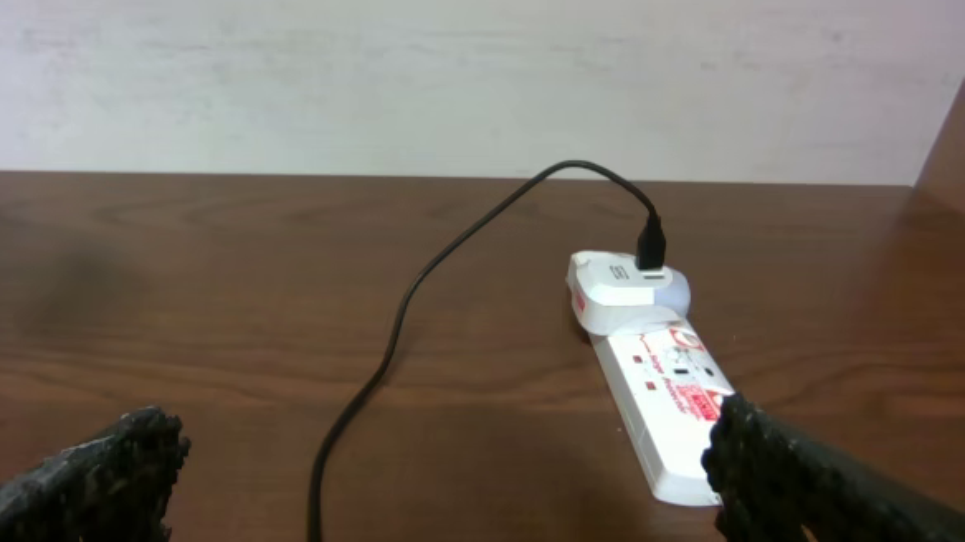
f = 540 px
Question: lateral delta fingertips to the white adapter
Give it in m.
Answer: 0.129 meters to the right

